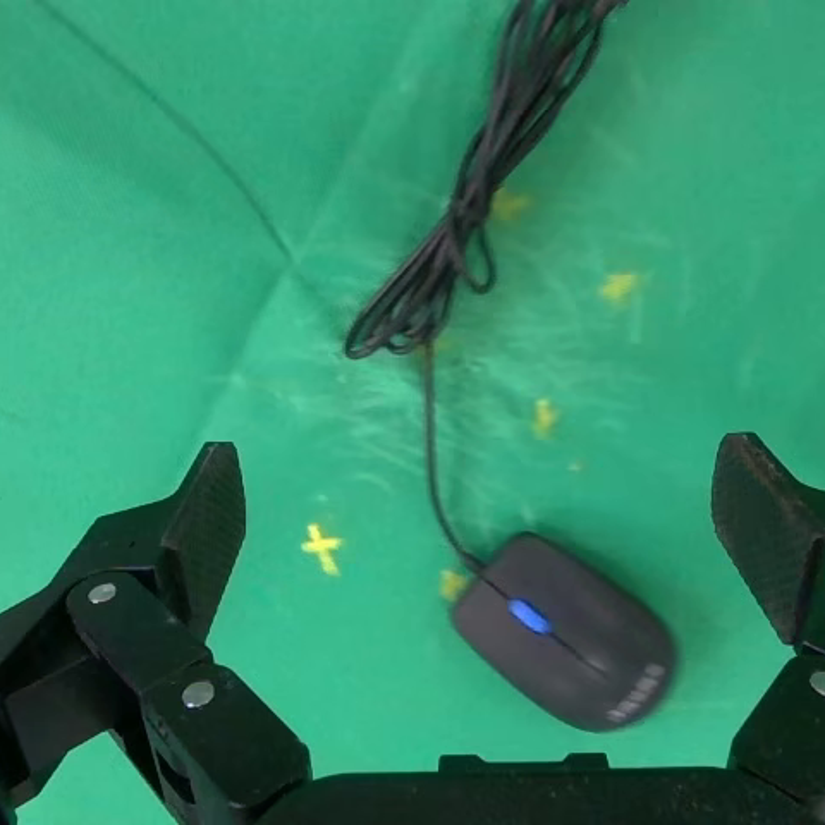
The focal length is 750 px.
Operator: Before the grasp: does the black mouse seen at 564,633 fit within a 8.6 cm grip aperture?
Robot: Yes.
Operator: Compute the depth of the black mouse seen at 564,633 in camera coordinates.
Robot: Approx. 31.4 cm.
